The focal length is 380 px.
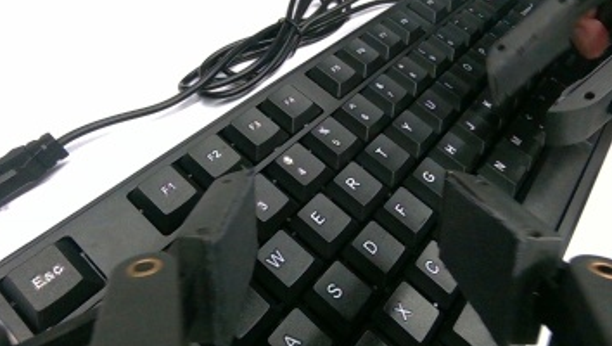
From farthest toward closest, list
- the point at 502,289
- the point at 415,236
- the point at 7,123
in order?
1. the point at 7,123
2. the point at 415,236
3. the point at 502,289

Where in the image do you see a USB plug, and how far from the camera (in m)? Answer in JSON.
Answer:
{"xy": [0, 182], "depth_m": 0.123}

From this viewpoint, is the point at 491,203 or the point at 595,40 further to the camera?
the point at 595,40

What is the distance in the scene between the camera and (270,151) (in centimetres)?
13.7

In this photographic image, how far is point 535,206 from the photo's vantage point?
139 mm

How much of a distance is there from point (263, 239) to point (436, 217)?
2.46 inches

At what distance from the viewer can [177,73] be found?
0.176 m

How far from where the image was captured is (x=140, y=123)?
15.7 centimetres

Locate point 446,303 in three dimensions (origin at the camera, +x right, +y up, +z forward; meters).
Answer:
(0.044, -0.040, 0.114)

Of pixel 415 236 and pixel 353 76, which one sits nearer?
pixel 415 236

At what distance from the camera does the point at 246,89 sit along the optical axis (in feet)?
0.549

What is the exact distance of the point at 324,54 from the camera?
170 mm

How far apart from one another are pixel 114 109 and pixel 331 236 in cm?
10.7

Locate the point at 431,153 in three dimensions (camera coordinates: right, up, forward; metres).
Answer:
(0.049, 0.008, 0.146)

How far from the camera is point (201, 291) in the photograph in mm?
68

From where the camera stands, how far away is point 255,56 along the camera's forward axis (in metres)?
0.187

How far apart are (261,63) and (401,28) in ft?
0.240

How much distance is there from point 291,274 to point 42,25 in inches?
6.70
